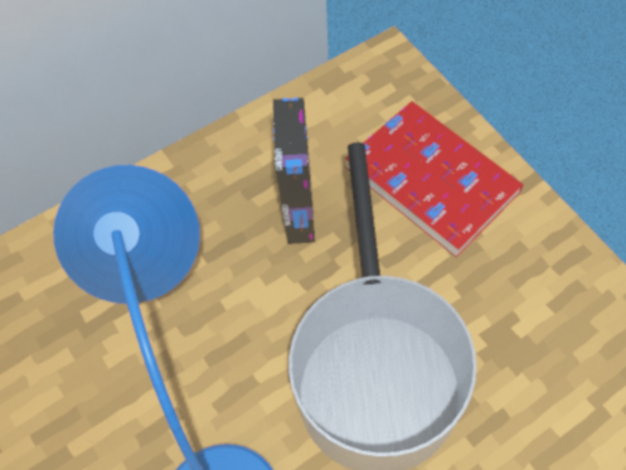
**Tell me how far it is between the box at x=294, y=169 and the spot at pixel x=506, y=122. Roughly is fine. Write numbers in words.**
One thousand five hundred two millimetres.

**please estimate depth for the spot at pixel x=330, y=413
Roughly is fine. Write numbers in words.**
Eight hundred eighty-one millimetres.

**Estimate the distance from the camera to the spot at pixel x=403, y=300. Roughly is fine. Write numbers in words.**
Eight hundred seventy-nine millimetres.

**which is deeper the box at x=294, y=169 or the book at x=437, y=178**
The book.

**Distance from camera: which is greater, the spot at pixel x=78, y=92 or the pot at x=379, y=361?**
The spot at pixel x=78, y=92.

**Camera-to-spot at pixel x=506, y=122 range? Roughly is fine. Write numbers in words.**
Two thousand one hundred ninety-one millimetres.

